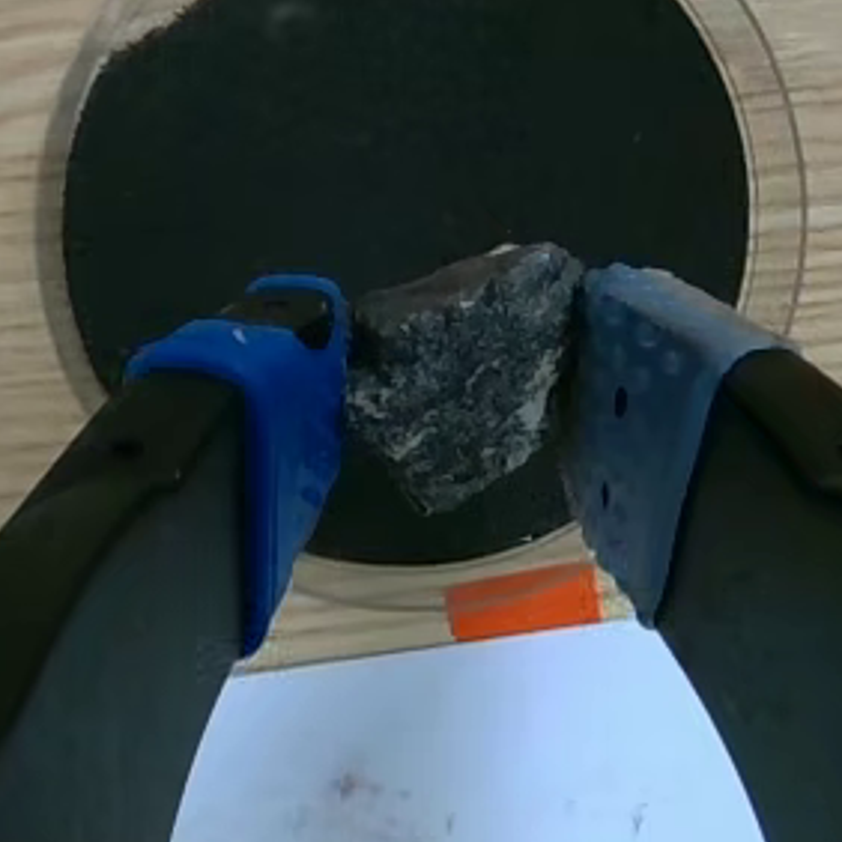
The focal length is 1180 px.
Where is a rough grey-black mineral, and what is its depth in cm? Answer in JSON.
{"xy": [461, 374], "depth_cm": 13.2}
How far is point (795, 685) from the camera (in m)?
0.097
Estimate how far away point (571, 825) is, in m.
0.159
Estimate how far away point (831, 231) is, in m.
0.154
